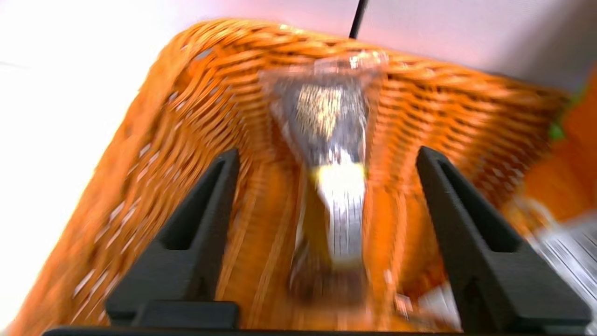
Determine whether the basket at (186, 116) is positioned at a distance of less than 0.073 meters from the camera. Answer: No
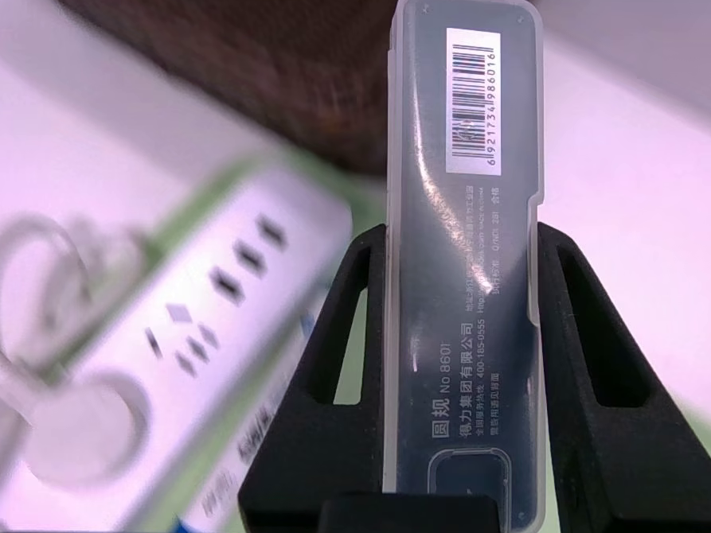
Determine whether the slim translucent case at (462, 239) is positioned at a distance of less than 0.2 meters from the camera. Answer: Yes
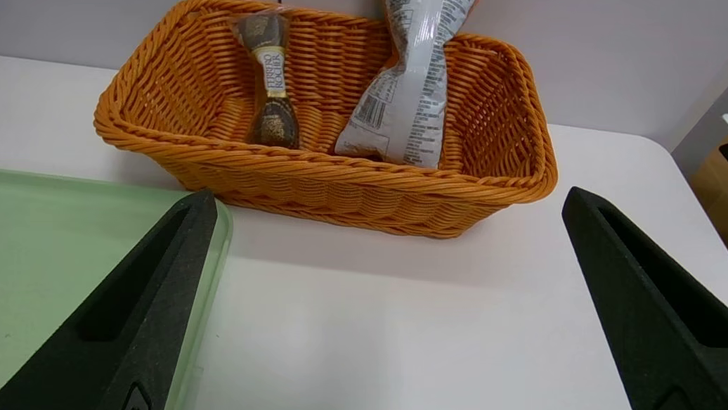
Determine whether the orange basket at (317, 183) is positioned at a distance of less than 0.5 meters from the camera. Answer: Yes
